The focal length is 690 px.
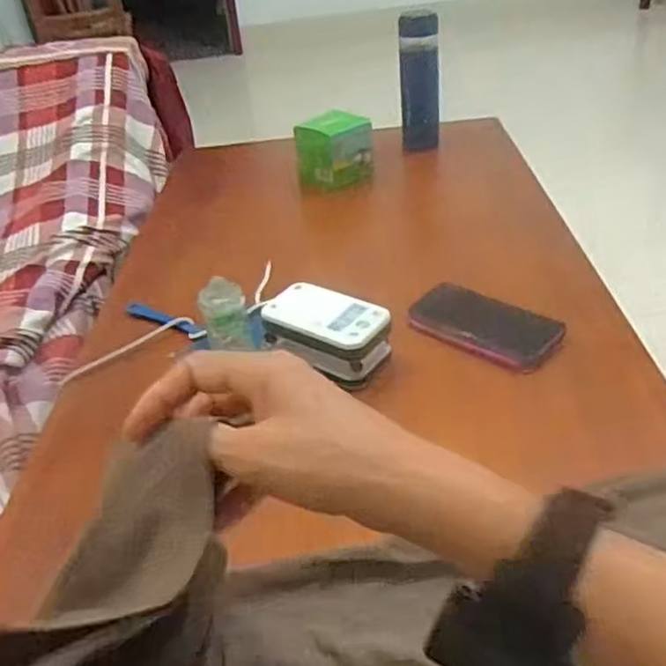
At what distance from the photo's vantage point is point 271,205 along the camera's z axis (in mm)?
1113

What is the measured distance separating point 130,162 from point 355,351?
0.824m

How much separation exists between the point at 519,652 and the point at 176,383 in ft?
0.637

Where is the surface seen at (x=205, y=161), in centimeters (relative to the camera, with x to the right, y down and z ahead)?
(-22.3, -30.1, 121.8)

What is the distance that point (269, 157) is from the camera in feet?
4.220

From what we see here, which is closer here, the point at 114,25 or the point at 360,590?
the point at 360,590

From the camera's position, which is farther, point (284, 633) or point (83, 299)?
point (83, 299)

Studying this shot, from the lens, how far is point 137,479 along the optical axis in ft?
1.052

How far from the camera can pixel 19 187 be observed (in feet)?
4.153

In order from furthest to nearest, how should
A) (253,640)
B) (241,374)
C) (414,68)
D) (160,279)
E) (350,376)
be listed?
1. (414,68)
2. (160,279)
3. (350,376)
4. (253,640)
5. (241,374)

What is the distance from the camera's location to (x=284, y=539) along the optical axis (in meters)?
0.541

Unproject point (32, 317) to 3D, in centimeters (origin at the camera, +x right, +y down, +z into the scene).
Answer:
(-41.7, -2.1, 96.2)

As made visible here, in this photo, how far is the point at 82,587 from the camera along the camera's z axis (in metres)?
0.313

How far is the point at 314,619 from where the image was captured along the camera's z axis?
486mm

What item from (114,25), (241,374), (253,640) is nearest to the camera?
(241,374)

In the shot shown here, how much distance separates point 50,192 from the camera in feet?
3.970

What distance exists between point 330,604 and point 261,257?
54.3 centimetres

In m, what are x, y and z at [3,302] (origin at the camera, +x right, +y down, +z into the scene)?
(-0.462, -0.043, 0.972)

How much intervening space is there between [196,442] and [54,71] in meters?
1.248

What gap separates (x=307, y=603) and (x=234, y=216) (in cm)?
67.4

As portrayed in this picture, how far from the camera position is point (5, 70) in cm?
132.7

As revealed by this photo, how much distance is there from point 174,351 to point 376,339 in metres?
0.233

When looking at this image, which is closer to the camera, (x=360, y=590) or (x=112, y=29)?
(x=360, y=590)
